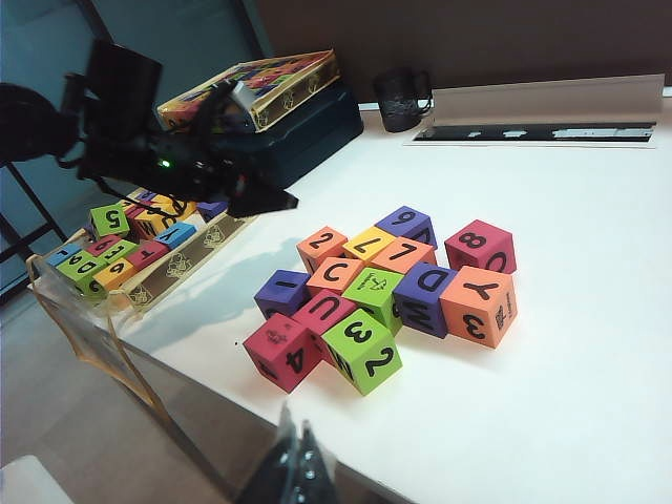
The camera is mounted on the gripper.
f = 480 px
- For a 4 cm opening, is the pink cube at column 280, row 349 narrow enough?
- no
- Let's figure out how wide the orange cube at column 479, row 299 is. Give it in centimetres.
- 8 cm
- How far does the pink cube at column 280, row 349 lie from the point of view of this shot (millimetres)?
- 467 mm
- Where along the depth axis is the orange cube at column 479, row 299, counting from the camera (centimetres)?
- 44 cm
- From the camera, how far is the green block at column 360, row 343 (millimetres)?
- 441 mm
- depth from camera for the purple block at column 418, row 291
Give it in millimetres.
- 473 mm
